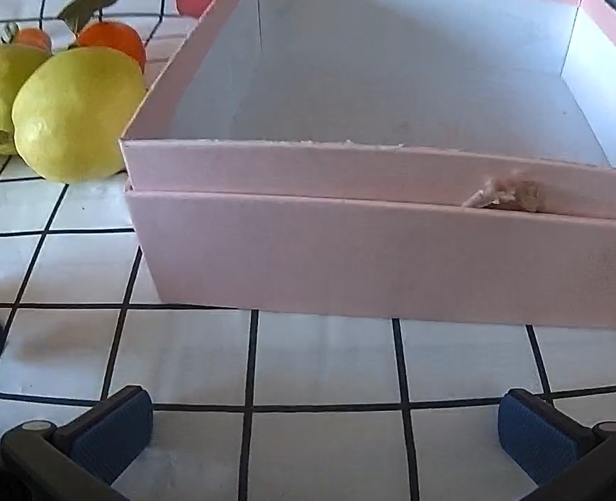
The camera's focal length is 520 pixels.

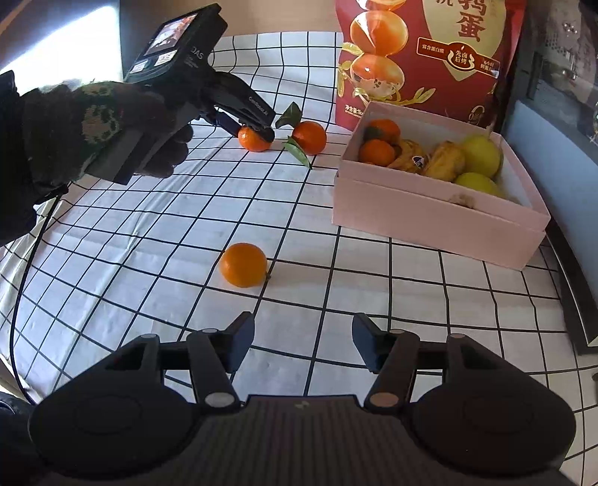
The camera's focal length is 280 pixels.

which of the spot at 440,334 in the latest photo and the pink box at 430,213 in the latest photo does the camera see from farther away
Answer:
pink box at 430,213 in the latest photo
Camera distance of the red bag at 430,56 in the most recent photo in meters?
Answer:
0.269
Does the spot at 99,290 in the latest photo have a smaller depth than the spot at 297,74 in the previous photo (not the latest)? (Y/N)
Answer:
Y
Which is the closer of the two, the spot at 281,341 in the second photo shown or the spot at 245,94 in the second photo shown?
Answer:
spot at 281,341 in the second photo shown
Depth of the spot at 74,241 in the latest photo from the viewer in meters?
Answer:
0.251
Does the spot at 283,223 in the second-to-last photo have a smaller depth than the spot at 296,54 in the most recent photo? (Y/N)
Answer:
Y
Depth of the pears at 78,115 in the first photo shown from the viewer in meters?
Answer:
0.194
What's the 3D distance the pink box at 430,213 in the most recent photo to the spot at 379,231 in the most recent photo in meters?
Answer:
0.050
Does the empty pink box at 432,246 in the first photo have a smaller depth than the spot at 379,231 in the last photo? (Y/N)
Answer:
Y
